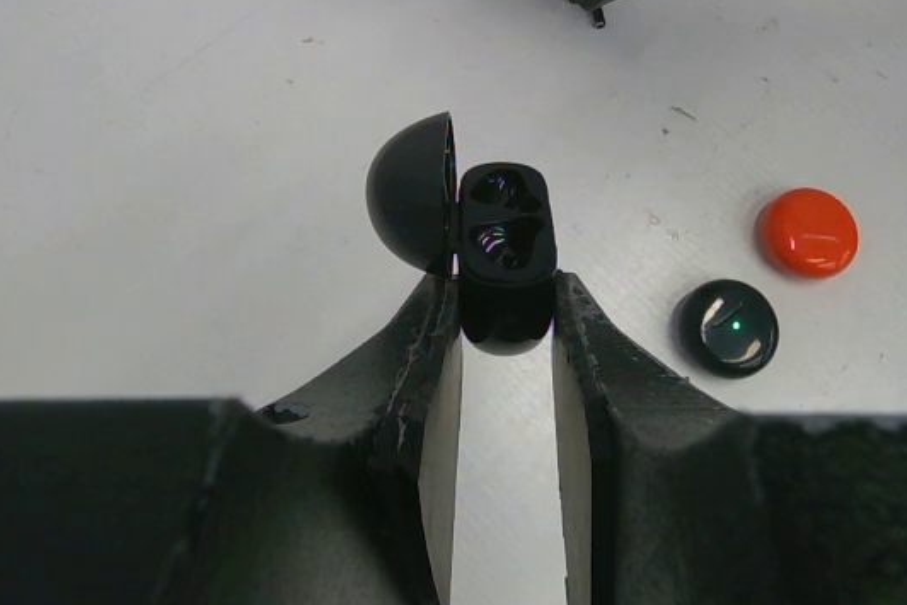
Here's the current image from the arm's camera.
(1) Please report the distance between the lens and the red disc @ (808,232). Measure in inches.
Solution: 13.4 in
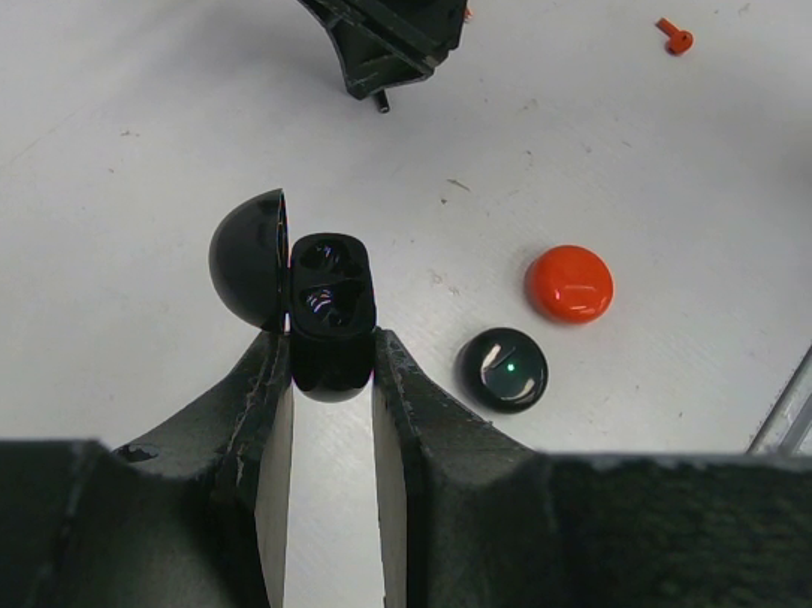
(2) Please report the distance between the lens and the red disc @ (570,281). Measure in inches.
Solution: 13.6 in
